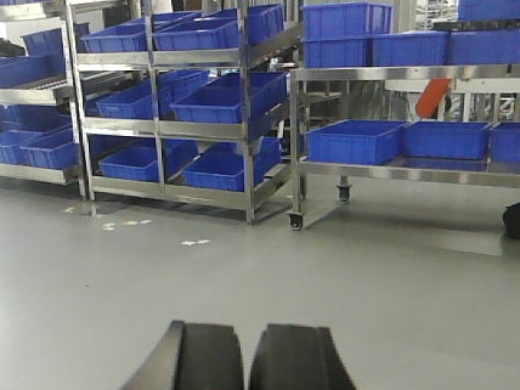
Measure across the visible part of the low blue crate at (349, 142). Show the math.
Physical size ≈ 48.0 cm
Opposite edges: (306, 142), (401, 142)
Size in the image = 401 - 306 = 95 px
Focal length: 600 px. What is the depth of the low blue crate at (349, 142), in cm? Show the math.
Distance = focal length * physical size / size in the image = 600 * 48.0 / 95 = 303.2 cm
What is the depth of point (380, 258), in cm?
265.9
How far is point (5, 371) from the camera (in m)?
1.913
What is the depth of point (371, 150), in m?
2.855
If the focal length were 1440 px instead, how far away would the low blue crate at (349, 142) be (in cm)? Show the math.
Distance = focal length * physical size / size in the image = 1440 * 48.0 / 95 = 727.6 cm
